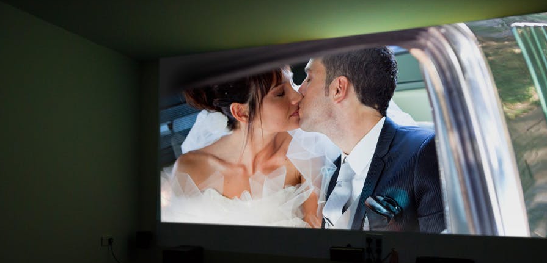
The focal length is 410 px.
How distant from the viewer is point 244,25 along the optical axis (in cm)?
385

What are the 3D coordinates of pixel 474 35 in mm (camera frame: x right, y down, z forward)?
(1816, -871, 3559)

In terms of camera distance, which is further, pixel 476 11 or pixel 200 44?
pixel 200 44

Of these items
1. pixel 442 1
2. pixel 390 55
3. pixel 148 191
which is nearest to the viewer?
pixel 442 1

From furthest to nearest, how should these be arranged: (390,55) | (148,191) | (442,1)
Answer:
(148,191) > (390,55) > (442,1)

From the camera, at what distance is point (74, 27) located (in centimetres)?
404

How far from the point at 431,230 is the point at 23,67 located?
12.8 feet

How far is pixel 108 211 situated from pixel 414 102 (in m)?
3.44

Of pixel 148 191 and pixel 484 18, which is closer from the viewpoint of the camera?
pixel 484 18

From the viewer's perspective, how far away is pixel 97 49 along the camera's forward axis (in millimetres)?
4547

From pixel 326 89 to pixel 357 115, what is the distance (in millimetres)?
421

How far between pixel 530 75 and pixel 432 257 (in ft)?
5.91

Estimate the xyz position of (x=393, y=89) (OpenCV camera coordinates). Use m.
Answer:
(1.14, -0.40, 3.78)

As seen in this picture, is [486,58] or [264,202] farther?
[264,202]

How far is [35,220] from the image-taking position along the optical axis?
3732mm

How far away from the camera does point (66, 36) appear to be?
4140 millimetres

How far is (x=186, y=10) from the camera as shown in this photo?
3554mm

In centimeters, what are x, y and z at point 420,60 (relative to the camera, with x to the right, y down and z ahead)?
(139, -67, 374)

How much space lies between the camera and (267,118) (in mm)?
4333

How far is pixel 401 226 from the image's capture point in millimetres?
3663

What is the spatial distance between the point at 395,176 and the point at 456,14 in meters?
1.53

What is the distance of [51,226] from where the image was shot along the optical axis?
3880 millimetres

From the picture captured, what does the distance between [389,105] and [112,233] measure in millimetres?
3292
